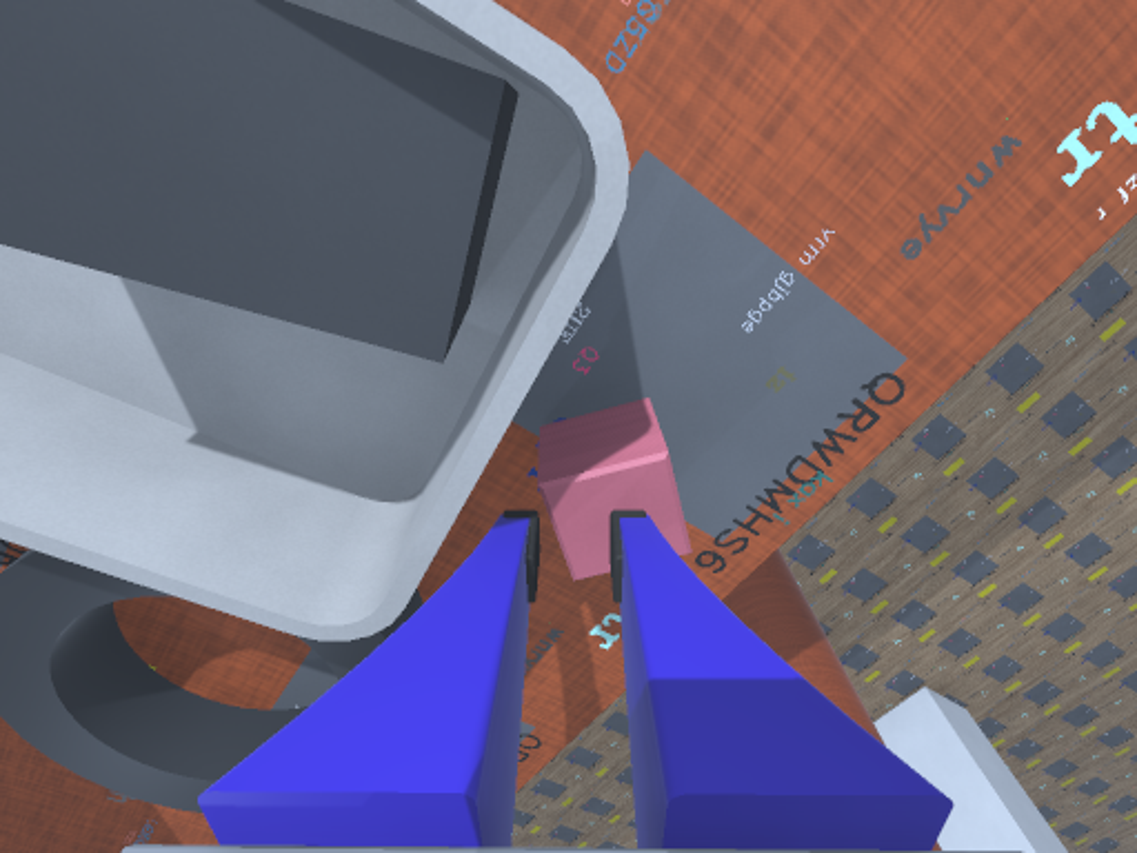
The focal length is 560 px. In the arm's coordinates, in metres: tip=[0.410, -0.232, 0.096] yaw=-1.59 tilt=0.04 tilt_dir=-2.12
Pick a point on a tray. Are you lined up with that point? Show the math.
Tray: at (298, 418)
Going straight down, the gripper lands at: (574, 528)
Gap right in the image ≈ -0.066 m
Gap up in the image ≈ 0.016 m
Image right, in the arm's axes = (cos(yaw), sin(yaw)) = (cos(-1.59), sin(-1.59)) = (-0.019, -1.000)
Image up, in the arm's axes = (-sin(yaw), cos(yaw)) = (1.000, -0.019)
Move = gap right * image right + gap up * image up = -0.066 * (-0.019, -1.000) + 0.016 * (1.000, -0.019) = (0.017, 0.066) m
New position = tip + move = (0.410, -0.232) + (0.017, 0.066) = (0.427, -0.166) m
Distance to move = sqrt(0.017^2 + 0.066^2) = 0.068 m
Lined up (within 0.02 m)? 0.068 >= 0.02, so no
